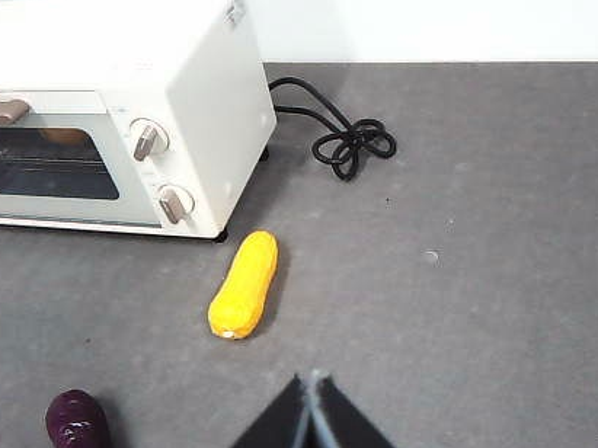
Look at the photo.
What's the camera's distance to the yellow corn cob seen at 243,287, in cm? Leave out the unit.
60.2

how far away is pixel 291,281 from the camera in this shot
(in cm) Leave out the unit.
65.0

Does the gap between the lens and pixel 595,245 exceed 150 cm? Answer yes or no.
No

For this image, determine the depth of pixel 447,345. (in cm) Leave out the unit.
56.0

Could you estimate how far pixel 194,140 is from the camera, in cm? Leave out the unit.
61.5

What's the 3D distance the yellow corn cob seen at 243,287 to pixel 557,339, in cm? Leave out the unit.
27.8

